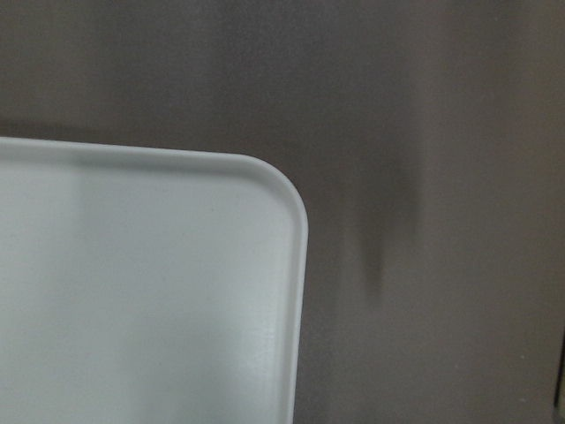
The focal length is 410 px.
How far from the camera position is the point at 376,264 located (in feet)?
0.691

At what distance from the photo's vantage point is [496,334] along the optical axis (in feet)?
0.730

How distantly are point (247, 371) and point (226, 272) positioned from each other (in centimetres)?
5.3

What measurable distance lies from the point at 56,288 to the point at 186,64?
12.3 centimetres

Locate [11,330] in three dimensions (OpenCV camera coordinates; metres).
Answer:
(-0.131, 0.058, 0.195)

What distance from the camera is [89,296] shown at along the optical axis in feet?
0.645

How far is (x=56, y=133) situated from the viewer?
186 millimetres

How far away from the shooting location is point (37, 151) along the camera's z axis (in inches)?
7.34

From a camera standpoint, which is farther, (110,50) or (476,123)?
(476,123)

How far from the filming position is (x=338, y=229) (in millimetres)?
206

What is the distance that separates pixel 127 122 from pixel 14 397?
146 millimetres

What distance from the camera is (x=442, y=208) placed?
0.211m

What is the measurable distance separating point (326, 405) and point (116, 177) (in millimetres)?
159

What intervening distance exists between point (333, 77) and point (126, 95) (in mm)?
97

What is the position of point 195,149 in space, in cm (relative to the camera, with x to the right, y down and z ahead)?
(-4.2, -2.9, 19.4)

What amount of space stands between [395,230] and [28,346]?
189 millimetres

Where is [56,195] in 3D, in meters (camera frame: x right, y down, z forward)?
(-0.105, -0.007, 0.189)

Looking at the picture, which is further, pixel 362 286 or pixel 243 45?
pixel 362 286

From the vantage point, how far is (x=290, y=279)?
0.673 feet

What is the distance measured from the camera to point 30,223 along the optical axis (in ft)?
0.623

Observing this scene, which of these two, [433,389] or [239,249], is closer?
[239,249]
